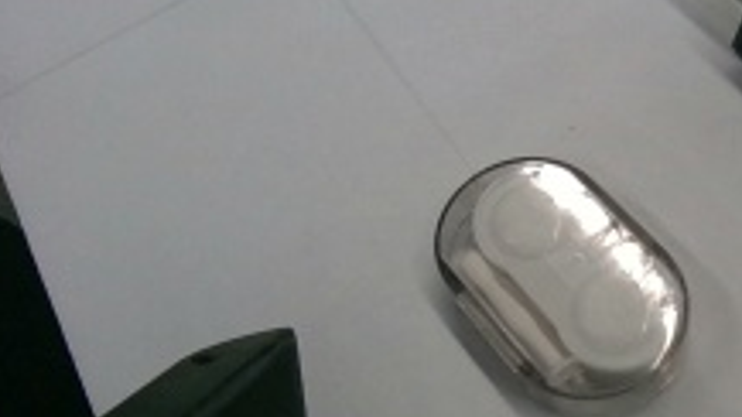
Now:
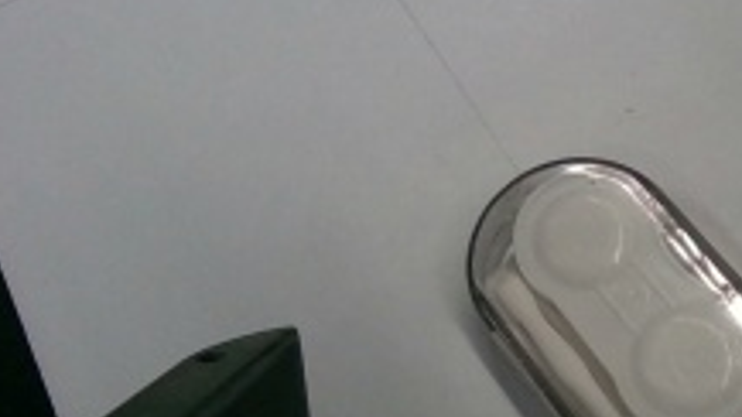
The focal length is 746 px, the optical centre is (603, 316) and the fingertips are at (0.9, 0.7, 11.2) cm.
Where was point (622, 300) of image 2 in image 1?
[563, 266]
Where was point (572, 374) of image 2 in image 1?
[522, 326]
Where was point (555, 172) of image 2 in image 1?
[506, 170]
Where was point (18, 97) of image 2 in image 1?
[62, 143]
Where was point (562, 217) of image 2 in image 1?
[512, 204]
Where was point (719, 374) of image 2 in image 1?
[640, 319]
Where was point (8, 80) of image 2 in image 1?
[53, 130]
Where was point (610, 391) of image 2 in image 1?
[553, 337]
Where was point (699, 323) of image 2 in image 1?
[624, 280]
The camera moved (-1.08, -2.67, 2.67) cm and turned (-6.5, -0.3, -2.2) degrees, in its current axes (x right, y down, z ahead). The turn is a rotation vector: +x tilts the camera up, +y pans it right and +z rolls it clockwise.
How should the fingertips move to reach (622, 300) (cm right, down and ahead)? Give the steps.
Same point in image 1: (563, 266)
Lens distortion: small
Corrected for the turn = (563, 266) rotated by (6.5, 0.3, 2.2) degrees = (570, 179)
Parallax in y = 179 - 300 = -121 px
Pixels from centre = 179 - 316 = -137 px
Depth = (focal length * move down - pixels from centre * move ahead) / parallax = (746 * (-2.67) - (-137) * 2.67) / (-121) = (-1991.82 - (-365.79)) / (-121) = -1626.03 / (-121) = 13.4 cm
Right of the camera = (x - centre x) * depth / focal length = (622 - 603) * 13.4 / 746 = 0.3 cm
Down from the camera = (y - centre y) * depth / focal length = (300 - 316) * 13.4 / 746 = -0.3 cm
From the fingertips = (right, down, depth) - fingertips = (0.3, -0.3, 13.4) - (0.9, 0.7, 11.2) = (-0.6, -1.0, 2.2) cm
Between the fingers? no
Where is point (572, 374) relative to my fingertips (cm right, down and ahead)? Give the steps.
Same point in image 1: (522, 326)
Lens distortion: small
Corrected for the turn = (522, 326) rotated by (6.5, 0.3, 2.2) degrees = (527, 238)
Parallax in y = 238 - 374 = -136 px
Pixels from centre = 238 - 316 = -78 px
Depth = (focal length * move down - pixels from centre * move ahead) / parallax = (746 * (-2.67) - (-78) * 2.67) / (-136) = (-1991.82 - (-208.26)) / (-136) = -1783.56 / (-136) = 13.1 cm
Right of the camera = (x - centre x) * depth / focal length = (572 - 603) * 13.1 / 746 = -0.5 cm
Down from the camera = (y - centre y) * depth / focal length = (374 - 316) * 13.1 / 746 = 1.0 cm
From the fingertips = (right, down, depth) - fingertips = (-0.5, 1.0, 13.1) - (0.9, 0.7, 11.2) = (-1.4, 0.3, 1.9) cm
Between the fingers? no
